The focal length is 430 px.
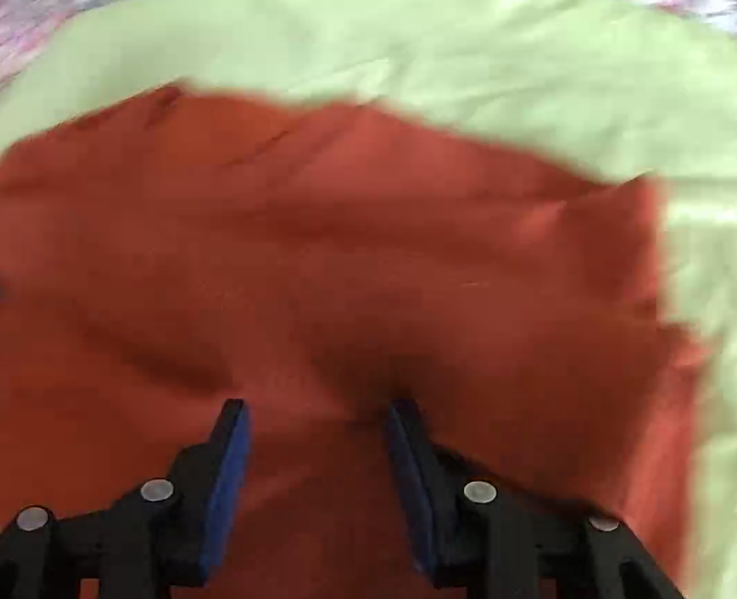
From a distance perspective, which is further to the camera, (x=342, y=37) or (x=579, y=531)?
(x=342, y=37)

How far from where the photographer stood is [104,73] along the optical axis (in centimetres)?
32.5

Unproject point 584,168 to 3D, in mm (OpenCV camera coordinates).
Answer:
(111, -66, 191)

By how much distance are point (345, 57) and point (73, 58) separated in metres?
0.369

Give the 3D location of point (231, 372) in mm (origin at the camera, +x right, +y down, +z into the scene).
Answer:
(-48, 26, 143)

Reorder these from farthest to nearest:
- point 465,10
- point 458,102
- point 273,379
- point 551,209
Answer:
point 465,10, point 458,102, point 551,209, point 273,379

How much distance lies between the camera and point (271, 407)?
140 mm

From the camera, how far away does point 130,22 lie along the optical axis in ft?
1.175

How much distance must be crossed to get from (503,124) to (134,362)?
0.219 metres

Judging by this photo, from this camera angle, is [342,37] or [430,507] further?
[342,37]

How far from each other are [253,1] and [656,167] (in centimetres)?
35.1

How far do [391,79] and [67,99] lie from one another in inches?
13.17

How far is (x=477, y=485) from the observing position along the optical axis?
0.079m

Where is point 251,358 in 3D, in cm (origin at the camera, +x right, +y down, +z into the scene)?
(-4.0, 2.0, 14.1)

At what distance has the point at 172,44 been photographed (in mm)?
313

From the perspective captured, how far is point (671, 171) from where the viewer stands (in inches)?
7.01

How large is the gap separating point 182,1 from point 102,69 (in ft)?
0.380

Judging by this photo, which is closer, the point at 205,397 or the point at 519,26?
the point at 205,397

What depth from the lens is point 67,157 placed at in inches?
9.59

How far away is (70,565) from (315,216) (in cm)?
16.3

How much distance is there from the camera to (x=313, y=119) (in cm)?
21.3

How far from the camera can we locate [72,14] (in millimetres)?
429

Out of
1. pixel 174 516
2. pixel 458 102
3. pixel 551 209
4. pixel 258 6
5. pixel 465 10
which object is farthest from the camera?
pixel 258 6
